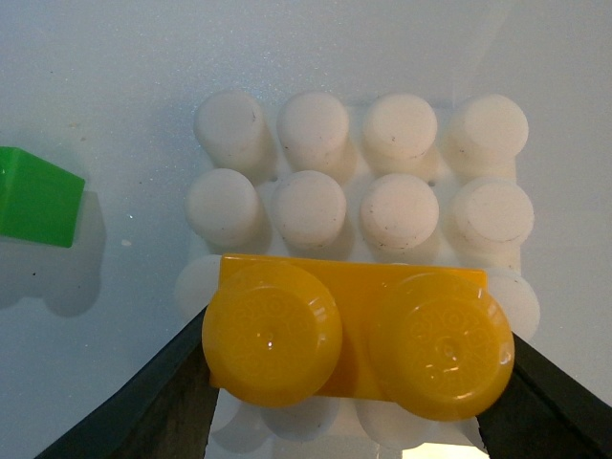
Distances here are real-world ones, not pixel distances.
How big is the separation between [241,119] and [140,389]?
99 millimetres

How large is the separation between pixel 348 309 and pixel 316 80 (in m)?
0.123

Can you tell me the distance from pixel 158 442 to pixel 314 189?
89 mm

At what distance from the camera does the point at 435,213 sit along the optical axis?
0.414 feet

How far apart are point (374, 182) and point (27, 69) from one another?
0.178 meters

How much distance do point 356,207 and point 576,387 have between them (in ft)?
0.285

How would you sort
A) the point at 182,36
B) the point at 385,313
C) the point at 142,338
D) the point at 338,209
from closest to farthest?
1. the point at 385,313
2. the point at 338,209
3. the point at 142,338
4. the point at 182,36

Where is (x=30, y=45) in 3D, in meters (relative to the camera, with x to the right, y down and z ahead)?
(-0.135, -0.093, 0.186)

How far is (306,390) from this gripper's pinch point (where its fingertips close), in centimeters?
3.5

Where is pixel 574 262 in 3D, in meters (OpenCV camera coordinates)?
(0.105, 0.011, 0.148)

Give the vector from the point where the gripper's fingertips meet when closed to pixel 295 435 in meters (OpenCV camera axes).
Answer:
(-0.012, 0.043, 0.021)

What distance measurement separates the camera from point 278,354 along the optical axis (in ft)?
0.223

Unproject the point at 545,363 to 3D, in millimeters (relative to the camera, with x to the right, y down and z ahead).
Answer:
(50, 27, 78)

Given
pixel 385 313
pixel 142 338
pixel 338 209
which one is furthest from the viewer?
pixel 142 338

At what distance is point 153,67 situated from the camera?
179 mm

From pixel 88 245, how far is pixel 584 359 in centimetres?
20.4

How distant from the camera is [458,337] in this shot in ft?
0.220

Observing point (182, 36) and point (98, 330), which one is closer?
point (98, 330)

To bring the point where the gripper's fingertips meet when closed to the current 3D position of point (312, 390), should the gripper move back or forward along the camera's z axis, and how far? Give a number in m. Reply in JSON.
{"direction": "back", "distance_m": 0.032}

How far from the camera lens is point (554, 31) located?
168 millimetres

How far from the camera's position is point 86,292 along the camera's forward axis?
0.160 metres

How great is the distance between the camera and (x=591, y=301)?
0.145 metres

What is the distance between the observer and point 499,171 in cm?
13.4

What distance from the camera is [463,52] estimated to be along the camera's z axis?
169 mm

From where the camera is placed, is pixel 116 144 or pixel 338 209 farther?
pixel 116 144

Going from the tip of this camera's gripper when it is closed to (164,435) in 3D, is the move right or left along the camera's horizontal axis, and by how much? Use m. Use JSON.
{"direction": "left", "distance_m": 0.033}

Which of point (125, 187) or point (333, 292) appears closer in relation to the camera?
point (333, 292)
